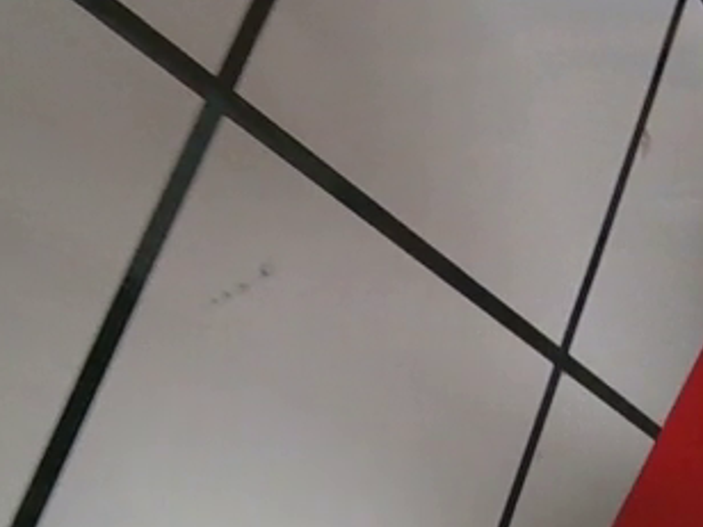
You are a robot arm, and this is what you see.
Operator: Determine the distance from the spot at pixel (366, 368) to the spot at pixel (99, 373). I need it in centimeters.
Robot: 5.0 centimeters
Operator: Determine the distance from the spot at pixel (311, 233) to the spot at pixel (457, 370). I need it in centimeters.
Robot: 4.5 centimeters
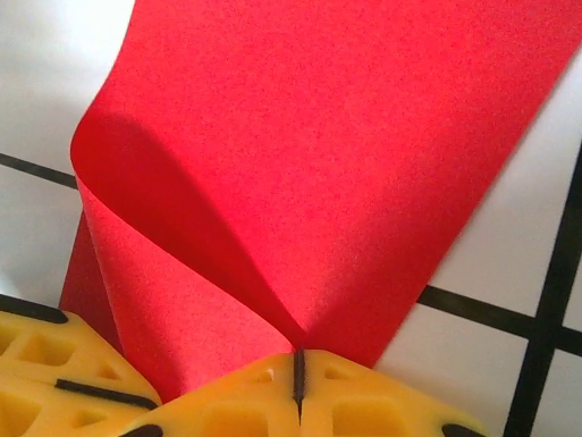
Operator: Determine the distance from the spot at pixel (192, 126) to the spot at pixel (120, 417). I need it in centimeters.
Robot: 6.4 centimeters
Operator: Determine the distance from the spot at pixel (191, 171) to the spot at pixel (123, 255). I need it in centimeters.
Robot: 2.7 centimeters
